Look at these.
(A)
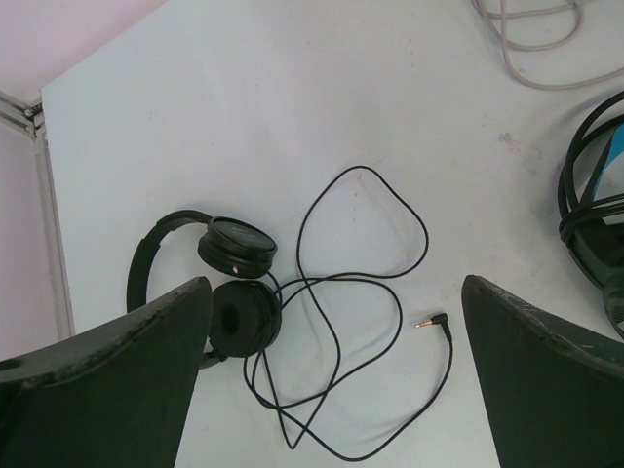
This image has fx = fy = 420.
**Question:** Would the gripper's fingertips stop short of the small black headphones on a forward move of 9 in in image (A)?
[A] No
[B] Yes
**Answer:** [A]

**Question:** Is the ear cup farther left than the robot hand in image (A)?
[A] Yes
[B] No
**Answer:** [A]

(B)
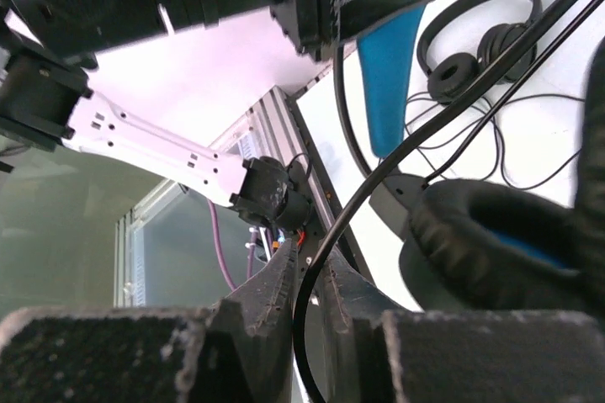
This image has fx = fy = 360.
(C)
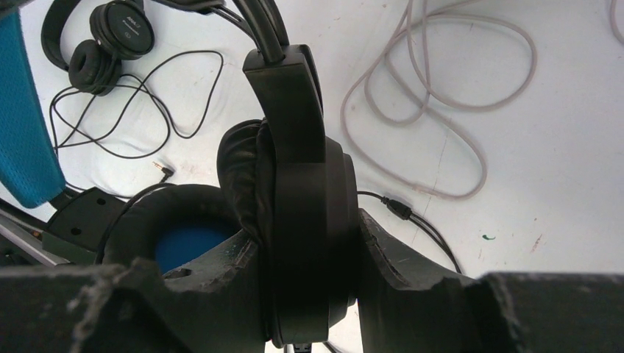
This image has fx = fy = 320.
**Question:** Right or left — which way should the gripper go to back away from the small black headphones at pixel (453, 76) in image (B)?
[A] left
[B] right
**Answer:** [A]

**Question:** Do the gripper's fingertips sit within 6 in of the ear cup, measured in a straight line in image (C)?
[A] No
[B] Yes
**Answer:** [A]

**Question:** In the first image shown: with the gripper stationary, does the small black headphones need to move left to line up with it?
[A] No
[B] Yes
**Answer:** [A]

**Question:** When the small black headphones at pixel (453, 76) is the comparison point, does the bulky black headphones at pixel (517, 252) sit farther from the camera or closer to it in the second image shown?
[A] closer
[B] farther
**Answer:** [A]

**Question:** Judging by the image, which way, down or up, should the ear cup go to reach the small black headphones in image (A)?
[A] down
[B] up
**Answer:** [B]

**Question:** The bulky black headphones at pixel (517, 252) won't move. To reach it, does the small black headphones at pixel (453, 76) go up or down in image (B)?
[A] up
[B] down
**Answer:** [B]

